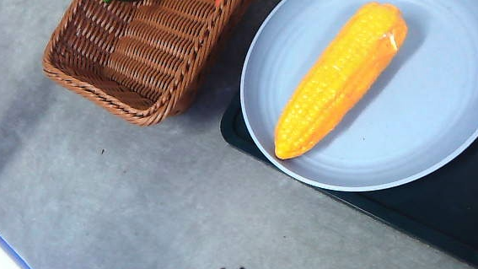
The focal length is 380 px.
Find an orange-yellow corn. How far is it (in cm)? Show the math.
Pixel: (341, 76)
Edges: (314, 64), (359, 100)
Span in the image = √((359 - 314)² + (100 - 64)²) = 58 px
True span ≈ 4.3 cm
Depth = focal length · true span / span in the image = 380 · 4.3 / 58 = 28.2 cm
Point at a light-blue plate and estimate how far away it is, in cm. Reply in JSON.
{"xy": [426, 122], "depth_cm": 28.7}
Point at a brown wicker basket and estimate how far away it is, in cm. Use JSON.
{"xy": [149, 62], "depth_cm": 41.1}
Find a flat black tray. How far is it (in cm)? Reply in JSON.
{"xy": [460, 215], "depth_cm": 26.6}
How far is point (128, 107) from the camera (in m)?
0.34
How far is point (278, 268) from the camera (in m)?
0.31
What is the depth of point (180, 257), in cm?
34.6
